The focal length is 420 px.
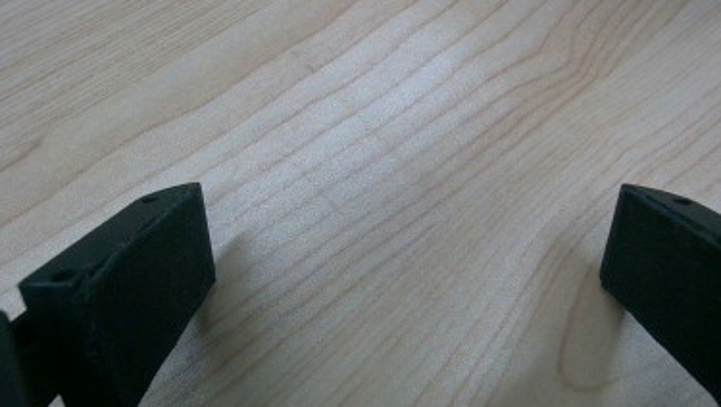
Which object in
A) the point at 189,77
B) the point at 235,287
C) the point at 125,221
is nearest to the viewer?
the point at 125,221

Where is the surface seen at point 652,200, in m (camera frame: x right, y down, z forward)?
(0.052, -0.001, 0.072)

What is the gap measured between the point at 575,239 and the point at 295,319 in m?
0.069

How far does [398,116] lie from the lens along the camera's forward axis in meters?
0.114

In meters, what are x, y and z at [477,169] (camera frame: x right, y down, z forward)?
(0.030, -0.009, 0.107)

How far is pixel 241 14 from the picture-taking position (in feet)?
0.426

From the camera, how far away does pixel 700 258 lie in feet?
0.202

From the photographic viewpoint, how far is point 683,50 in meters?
0.121

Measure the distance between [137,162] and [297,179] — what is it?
42 millimetres

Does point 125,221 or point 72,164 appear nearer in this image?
point 125,221

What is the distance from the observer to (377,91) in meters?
0.117

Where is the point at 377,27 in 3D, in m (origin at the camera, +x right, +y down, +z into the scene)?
(0.005, -0.053, 0.126)

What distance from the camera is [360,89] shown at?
118mm

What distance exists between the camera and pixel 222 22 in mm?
129

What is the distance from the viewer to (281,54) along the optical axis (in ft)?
0.404

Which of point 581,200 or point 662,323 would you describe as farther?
point 581,200

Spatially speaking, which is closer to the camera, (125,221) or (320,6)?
(125,221)

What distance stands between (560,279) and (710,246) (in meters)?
0.037

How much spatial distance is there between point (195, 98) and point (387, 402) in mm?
93

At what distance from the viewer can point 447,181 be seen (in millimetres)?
105

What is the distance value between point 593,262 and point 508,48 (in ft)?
0.217

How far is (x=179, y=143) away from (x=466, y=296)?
3.25 inches

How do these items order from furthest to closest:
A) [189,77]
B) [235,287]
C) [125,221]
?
1. [189,77]
2. [235,287]
3. [125,221]
